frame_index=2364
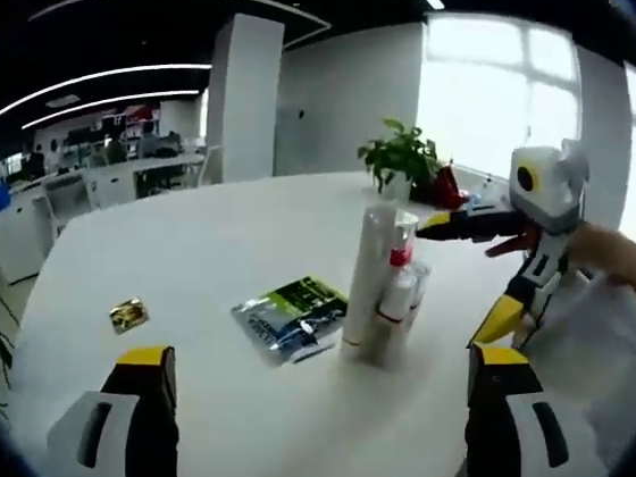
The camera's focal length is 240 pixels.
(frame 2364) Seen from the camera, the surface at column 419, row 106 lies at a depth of 208 centimeters.
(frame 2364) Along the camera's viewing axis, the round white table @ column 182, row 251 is 47 centimeters out.
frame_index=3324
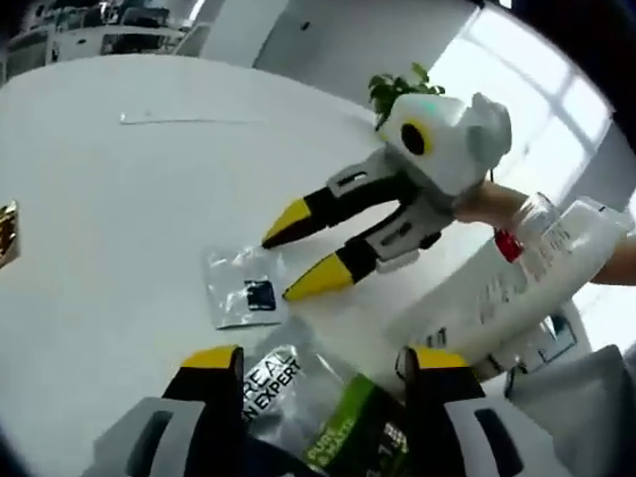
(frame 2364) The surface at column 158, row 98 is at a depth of 378 centimeters.
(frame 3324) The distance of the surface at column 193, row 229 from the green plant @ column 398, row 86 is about 86 centimeters.
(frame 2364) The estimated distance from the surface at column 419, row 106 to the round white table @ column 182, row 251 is 254 centimeters.
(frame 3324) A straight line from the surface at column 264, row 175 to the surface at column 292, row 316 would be 17 centimeters long.
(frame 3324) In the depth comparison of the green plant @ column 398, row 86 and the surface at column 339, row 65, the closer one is the green plant @ column 398, row 86.
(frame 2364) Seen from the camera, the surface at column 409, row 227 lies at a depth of 24 centimeters.
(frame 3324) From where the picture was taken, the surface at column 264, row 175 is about 27 centimeters away.
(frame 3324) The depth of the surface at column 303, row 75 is 248 centimeters.
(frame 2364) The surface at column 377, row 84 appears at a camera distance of 231 centimeters.
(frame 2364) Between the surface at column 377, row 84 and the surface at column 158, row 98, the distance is 467 centimeters.
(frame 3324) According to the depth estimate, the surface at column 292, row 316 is 16 centimeters from the camera.
